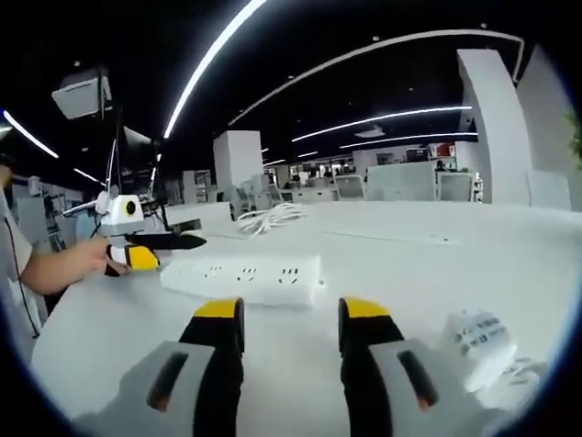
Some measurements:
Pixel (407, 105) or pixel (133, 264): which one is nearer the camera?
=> Pixel (133, 264)
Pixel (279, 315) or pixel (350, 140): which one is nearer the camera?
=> Pixel (279, 315)
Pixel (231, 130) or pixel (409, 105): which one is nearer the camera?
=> Pixel (409, 105)
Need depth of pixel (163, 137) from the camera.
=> 395 centimeters
